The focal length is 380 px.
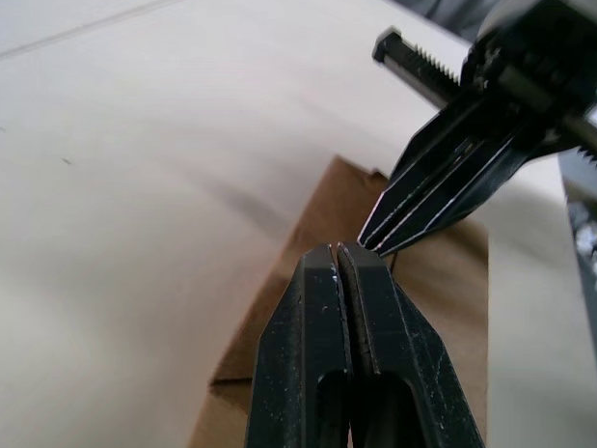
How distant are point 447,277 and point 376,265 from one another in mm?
60

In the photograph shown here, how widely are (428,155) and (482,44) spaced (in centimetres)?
4.7

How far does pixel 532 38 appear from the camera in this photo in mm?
118

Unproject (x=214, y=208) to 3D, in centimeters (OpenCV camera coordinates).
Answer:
(-4.4, -0.8, 19.6)

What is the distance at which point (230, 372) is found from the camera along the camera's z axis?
3.37 inches

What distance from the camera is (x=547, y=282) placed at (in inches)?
9.67

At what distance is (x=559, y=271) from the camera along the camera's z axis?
0.26 m

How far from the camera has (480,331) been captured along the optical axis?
0.12 metres

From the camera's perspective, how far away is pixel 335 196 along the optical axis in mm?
133

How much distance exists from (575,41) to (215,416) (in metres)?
0.15

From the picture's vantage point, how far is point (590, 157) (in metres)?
0.12

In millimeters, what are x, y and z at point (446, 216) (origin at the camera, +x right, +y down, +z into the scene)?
(44, -2, 112)

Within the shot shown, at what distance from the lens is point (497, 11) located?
13.5 cm

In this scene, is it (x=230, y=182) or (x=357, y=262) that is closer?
(x=357, y=262)

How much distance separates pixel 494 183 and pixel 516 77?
37 mm

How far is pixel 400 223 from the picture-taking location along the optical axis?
0.11 meters

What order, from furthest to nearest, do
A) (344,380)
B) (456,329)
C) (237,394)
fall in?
(456,329) → (237,394) → (344,380)

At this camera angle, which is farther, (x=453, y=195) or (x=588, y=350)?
(x=588, y=350)

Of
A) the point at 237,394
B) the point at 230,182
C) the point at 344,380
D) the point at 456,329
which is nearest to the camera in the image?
the point at 344,380

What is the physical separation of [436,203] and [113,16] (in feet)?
0.97

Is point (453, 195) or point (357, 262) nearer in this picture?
point (357, 262)

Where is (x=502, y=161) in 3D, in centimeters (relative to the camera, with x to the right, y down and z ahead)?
(6.5, -2.0, 11.9)

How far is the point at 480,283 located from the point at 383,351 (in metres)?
0.09
